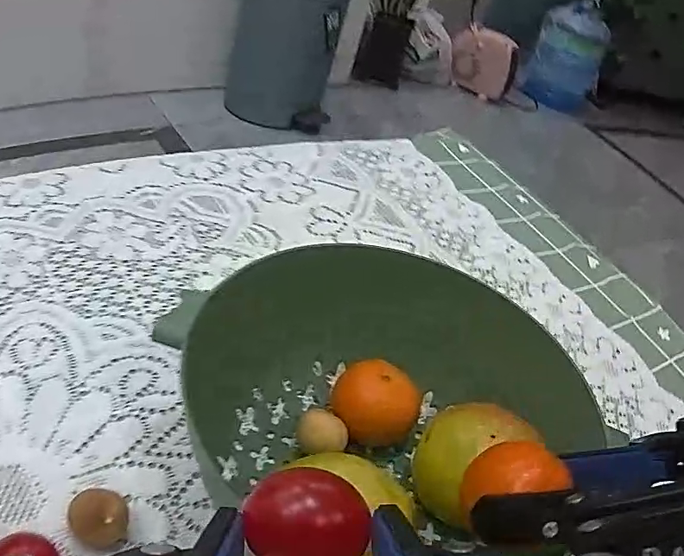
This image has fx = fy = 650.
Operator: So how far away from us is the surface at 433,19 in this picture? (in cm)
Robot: 200.6 cm
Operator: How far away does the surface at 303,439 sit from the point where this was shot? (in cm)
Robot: 31.5 cm
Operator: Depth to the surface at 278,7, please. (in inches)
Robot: 54.4 in
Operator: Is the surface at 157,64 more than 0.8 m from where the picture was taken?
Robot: Yes
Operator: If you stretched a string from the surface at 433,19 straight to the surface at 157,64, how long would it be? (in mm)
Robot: 956 mm
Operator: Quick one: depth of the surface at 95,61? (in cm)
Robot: 142.2 cm
